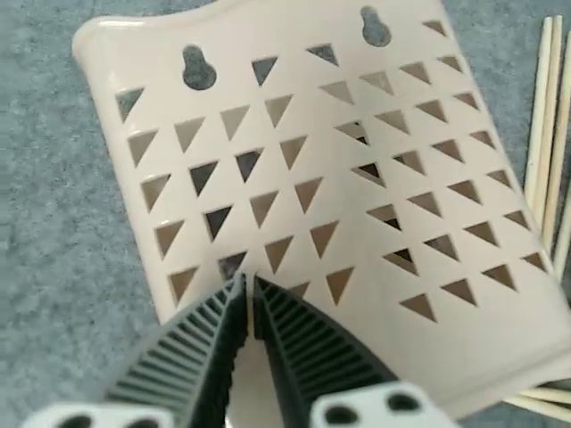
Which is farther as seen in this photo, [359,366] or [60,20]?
[60,20]

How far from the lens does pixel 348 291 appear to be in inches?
5.97

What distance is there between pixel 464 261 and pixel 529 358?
0.043m

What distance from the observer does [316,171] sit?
15.9 centimetres

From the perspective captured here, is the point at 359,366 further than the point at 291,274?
No

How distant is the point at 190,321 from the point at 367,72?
122 millimetres

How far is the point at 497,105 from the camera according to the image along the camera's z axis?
0.180 m

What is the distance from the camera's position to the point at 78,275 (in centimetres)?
15.6

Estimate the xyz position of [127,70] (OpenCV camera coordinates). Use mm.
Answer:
(-58, -54, 158)

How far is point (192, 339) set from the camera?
10.0cm

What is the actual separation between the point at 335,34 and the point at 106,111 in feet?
0.318

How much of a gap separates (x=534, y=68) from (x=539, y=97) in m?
0.014

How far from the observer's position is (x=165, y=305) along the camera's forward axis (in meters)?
0.146

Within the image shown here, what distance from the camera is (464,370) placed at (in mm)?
153

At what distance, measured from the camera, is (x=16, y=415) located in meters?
0.151

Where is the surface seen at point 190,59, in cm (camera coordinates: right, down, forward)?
(-3.7, -6.4, 17.2)

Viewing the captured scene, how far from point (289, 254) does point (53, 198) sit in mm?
94

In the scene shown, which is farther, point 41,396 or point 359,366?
point 41,396

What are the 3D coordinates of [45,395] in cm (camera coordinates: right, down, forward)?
(-8.7, 7.0, 15.3)

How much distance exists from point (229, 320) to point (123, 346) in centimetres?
7.1

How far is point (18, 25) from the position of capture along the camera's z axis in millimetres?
162
